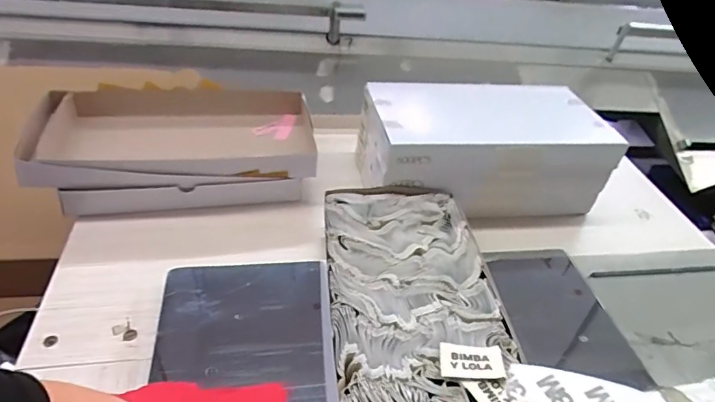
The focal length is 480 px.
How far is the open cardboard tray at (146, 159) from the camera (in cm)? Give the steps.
Endpoints: (13, 155), (314, 138)
Physical span ≈ 40.3 cm
Span in the image = √((314 - 13)² + (155 - 138)²) = 301 px
Distance from the camera = focal length · physical span / span in the image = 480 · 40.3 / 301 = 64.3 cm
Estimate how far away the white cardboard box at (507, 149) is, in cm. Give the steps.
Endpoints: (356, 147), (624, 154)
Physical span ≈ 37.6 cm
Span in the image = √((624 - 356)² + (154 - 147)²) = 268 px
Distance from the camera = focal length · physical span / span in the image = 480 · 37.6 / 268 = 67.3 cm
